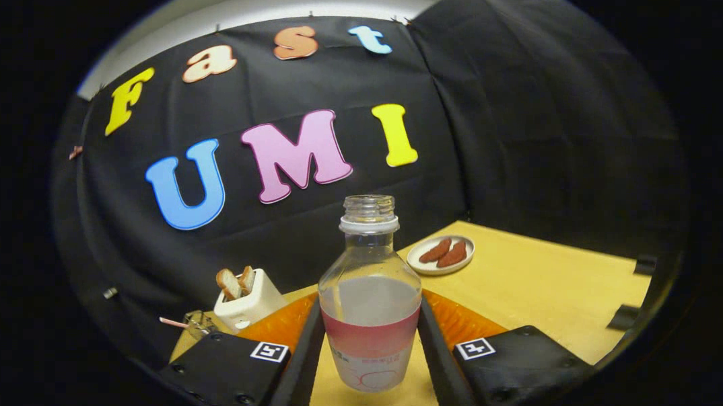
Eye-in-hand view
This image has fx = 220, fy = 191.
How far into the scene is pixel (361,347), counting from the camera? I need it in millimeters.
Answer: It's about 101 mm away.
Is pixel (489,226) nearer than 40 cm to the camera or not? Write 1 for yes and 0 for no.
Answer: 0
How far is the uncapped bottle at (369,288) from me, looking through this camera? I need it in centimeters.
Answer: 10.3 cm or so.
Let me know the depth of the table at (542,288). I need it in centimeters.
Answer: The depth is 31.8 cm.
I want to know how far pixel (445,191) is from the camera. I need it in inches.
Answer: Roughly 38.0 in from the viewpoint.
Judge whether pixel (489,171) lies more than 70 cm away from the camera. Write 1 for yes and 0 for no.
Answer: 1
